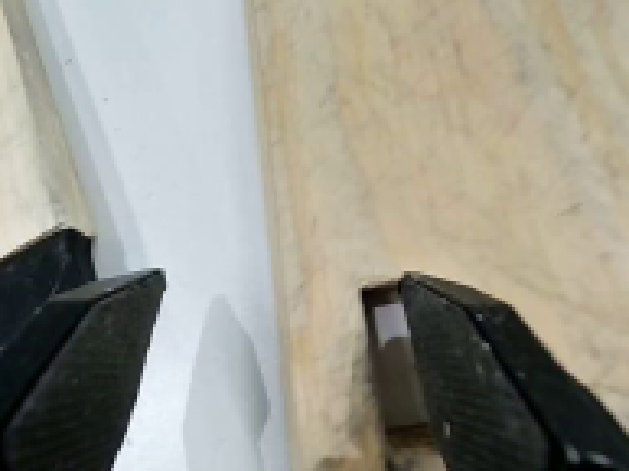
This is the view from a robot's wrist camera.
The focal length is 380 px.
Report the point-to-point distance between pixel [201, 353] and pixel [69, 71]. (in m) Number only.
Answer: 0.130
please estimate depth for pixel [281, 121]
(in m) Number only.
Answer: 0.117
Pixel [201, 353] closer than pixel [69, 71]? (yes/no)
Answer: Yes.
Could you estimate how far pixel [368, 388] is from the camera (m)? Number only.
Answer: 0.089
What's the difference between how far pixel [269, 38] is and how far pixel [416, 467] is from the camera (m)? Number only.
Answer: 0.044
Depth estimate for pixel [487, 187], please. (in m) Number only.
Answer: 0.114
